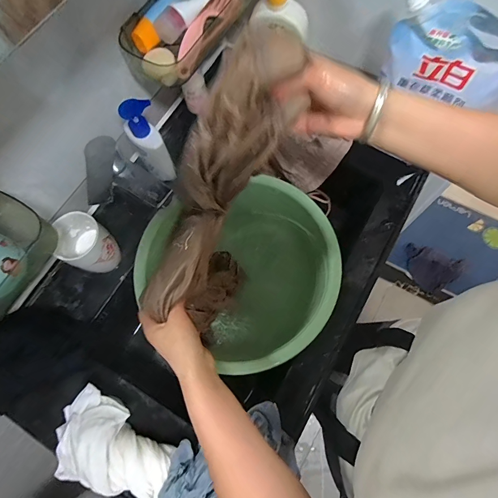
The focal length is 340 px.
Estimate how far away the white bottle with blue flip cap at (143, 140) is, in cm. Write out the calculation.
Edge pixels: (131, 98), (162, 181)
Real size: about 14.7 cm
Size in the image = sqrt((162 - 131)^2 + (181 - 98)^2) = 89 px
Distance from the camera = focal length * real size / size in the image = 340 * 14.7 / 89 = 56.2 cm
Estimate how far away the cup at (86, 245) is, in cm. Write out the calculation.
Edge pixels: (53, 253), (120, 253)
Real size: about 10.9 cm
Size in the image = 120 - 53 = 67 px
Distance from the camera = focal length * real size / size in the image = 340 * 10.9 / 67 = 55.3 cm
